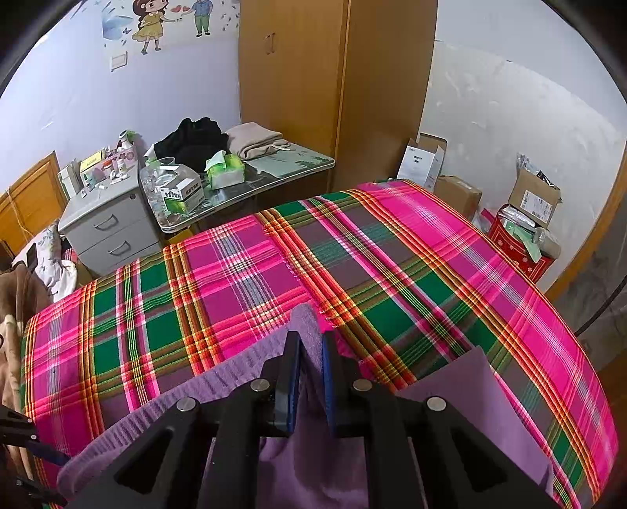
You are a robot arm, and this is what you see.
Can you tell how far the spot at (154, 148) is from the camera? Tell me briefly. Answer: Close to 64.6 cm.
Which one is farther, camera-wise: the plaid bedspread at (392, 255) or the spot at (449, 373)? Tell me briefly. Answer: Farther: the plaid bedspread at (392, 255)
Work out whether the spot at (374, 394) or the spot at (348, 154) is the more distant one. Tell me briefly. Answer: the spot at (348, 154)
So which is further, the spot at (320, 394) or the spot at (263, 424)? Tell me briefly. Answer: The spot at (320, 394) is the more distant one.
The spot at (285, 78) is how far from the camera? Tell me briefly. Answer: About 71.3 cm from the camera.
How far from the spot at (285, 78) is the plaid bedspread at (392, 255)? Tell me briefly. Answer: I'd say 89.9 cm.
